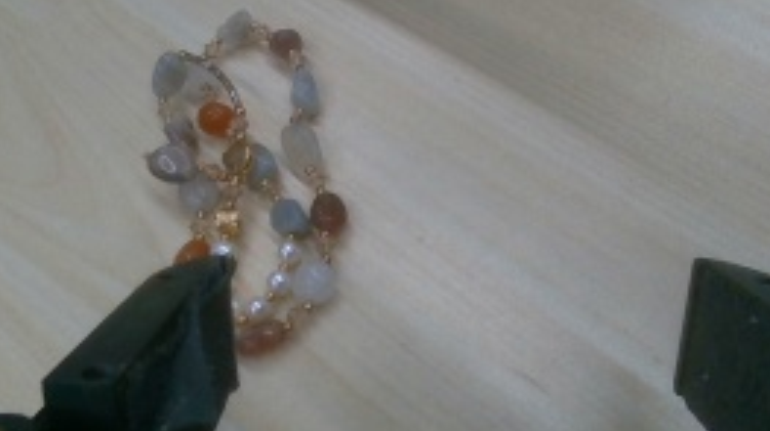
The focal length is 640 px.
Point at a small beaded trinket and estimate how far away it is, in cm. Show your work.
Position in the image: (194, 89)
Endpoints: (182, 202), (323, 162)
Size in pixels = sqrt((323 - 182)^2 + (202 - 162)^2) = 147 px
Real size: about 3.4 cm
Distance from the camera = focal length * real size / size in pixels = 640 * 3.4 / 147 = 14.8 cm
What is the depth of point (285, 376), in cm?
12.8
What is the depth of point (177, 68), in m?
0.16
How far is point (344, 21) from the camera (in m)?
0.17
